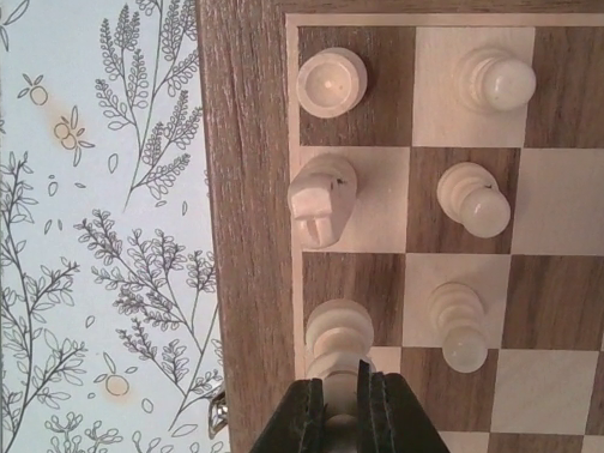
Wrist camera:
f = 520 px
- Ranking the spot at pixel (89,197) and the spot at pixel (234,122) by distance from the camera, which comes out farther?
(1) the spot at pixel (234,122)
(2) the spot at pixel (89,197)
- (2)
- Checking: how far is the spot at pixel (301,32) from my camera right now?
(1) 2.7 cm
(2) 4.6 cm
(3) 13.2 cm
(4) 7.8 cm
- (3)
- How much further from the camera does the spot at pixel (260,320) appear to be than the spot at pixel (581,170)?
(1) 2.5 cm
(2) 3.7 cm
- (1)
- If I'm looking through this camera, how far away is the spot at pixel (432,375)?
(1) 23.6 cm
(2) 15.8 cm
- (2)
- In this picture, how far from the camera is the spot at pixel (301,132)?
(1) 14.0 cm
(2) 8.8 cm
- (1)
